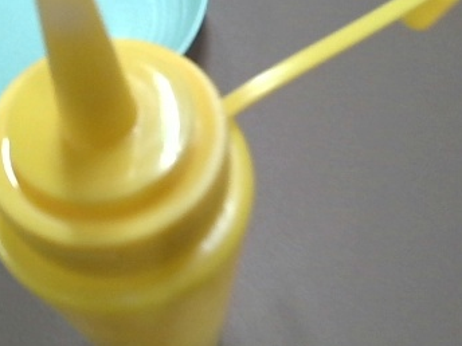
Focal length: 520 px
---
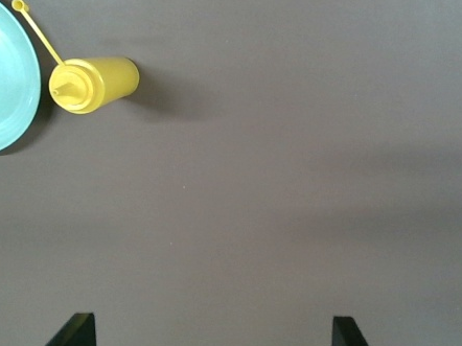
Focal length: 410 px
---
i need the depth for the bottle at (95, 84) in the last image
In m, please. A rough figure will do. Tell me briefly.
Roughly 0.36 m from the viewpoint.
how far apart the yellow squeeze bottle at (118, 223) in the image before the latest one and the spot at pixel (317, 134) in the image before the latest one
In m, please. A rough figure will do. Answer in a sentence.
My estimate is 0.20 m.
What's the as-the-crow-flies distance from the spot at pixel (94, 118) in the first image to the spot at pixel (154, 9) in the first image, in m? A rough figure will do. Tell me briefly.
Roughly 0.23 m.
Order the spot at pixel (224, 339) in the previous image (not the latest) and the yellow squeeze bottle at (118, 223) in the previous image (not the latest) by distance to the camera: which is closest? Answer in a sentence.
The yellow squeeze bottle at (118, 223) in the previous image (not the latest) is the nearer one.
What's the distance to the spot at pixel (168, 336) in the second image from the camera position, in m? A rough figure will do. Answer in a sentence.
It's about 0.59 m away.
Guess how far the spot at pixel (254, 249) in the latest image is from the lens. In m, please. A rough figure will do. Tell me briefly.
Maybe 0.55 m.
